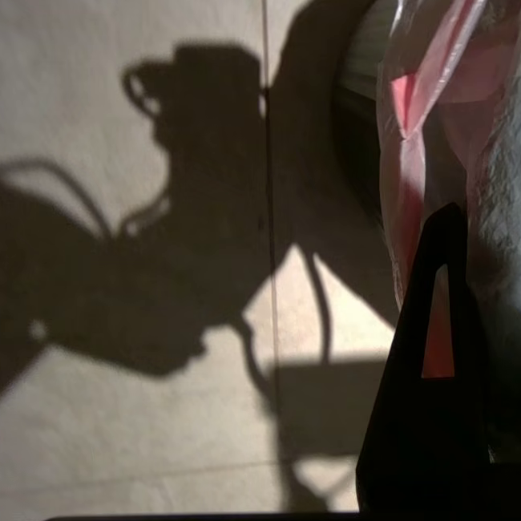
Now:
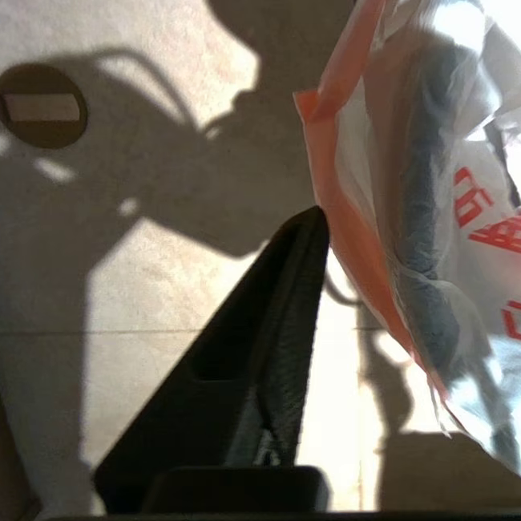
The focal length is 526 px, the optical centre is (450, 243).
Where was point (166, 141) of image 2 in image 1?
[56, 276]
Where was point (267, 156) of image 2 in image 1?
[173, 286]
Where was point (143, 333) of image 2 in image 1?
[19, 494]
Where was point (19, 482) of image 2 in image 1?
out of view
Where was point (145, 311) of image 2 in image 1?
[23, 468]
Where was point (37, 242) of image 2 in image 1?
out of view
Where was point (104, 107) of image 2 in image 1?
out of view
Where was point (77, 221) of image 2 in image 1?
out of view
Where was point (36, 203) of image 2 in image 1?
out of view
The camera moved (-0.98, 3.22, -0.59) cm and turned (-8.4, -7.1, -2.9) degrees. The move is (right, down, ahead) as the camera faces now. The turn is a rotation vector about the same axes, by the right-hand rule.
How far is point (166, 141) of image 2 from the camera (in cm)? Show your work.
In image 1: (56, 276)
Lens distortion: small
Without the rotation = (56, 276) rotated by (8.4, 7.1, 2.9) degrees = (149, 182)
Parallax in y = 182 - 141 = 41 px
Pixels from centre = 182 - 243 = -61 px
Depth = (focal length × move down - pixels from centre × move ahead) / parallax = (526 × 3.22 - (-61) × (-0.59)) / 41 = (1693.72 - 35.99) / 41 = 1657.73 / 41 = 40.4 cm
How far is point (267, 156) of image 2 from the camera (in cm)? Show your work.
In image 1: (173, 286)
Lens distortion: small
Without the rotation = (173, 286) rotated by (8.4, 7.1, 2.9) degrees = (252, 197)
Parallax in y = 197 - 156 = 41 px
Pixels from centre = 197 - 243 = -46 px
Depth = (focal length × move down - pixels from centre × move ahead) / parallax = (526 × 3.22 - (-46) × (-0.59)) / 41 = (1693.72 - 27.14) / 41 = 1666.58 / 41 = 40.6 cm
